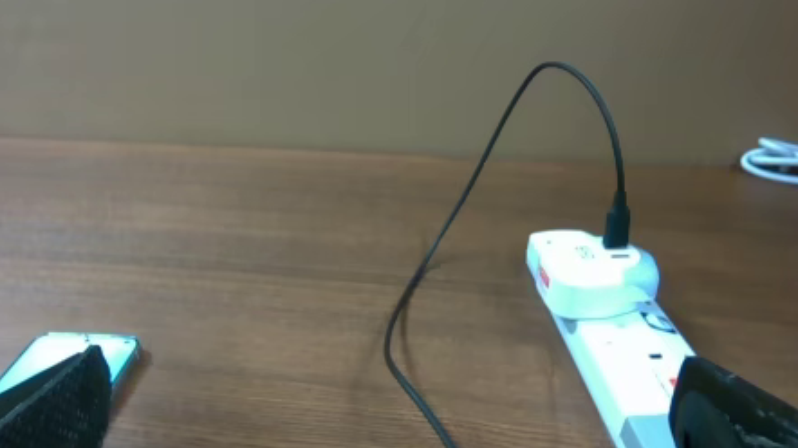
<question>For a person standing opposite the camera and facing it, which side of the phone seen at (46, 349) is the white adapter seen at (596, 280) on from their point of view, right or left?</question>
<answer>left</answer>
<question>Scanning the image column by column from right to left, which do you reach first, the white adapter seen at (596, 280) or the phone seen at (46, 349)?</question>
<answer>the white adapter</answer>
